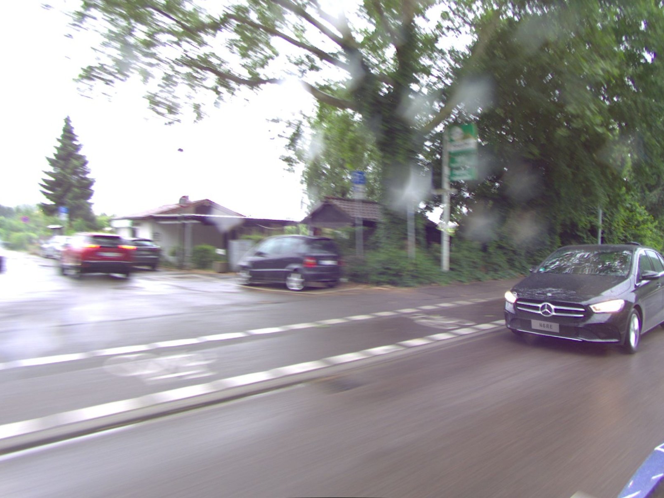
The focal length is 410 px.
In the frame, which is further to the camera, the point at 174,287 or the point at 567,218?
the point at 567,218

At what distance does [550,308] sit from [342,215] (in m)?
11.5

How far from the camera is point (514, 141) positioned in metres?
18.7

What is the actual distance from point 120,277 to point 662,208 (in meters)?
40.3

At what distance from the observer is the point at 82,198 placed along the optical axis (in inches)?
1281

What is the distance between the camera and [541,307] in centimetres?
618

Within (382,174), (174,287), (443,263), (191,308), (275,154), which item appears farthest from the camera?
(275,154)

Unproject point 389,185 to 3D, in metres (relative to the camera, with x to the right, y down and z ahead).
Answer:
(1.85, -1.95, 13.16)

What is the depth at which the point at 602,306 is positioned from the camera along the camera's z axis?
5.84 meters

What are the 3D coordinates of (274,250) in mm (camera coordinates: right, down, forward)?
(-1703, 34, 12378)

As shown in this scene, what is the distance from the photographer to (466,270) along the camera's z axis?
45.6ft

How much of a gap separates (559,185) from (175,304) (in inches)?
611

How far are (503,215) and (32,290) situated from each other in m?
15.9

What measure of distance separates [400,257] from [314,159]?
19.6m

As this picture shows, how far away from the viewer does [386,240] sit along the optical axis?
531 inches

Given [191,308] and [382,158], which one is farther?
[382,158]

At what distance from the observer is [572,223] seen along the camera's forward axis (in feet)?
72.4

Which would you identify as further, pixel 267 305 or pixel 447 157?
pixel 447 157

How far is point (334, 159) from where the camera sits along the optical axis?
1040 inches

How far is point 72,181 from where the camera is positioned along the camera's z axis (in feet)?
103

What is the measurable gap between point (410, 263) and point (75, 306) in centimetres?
844

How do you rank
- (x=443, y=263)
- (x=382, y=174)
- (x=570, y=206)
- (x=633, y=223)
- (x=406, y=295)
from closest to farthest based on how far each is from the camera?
(x=406, y=295) → (x=382, y=174) → (x=443, y=263) → (x=570, y=206) → (x=633, y=223)

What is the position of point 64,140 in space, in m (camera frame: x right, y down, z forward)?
(-20.74, -8.10, 32.27)
